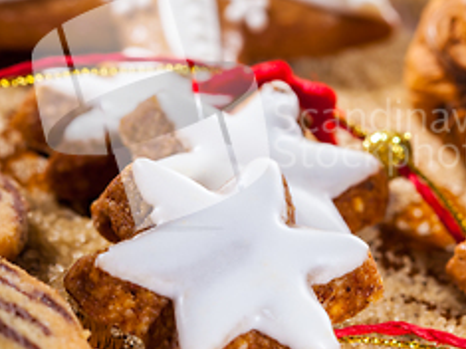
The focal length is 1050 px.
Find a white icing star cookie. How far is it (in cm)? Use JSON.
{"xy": [229, 286], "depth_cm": 15.7}
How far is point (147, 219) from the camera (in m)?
0.16
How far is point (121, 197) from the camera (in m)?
0.16
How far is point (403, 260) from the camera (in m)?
0.19
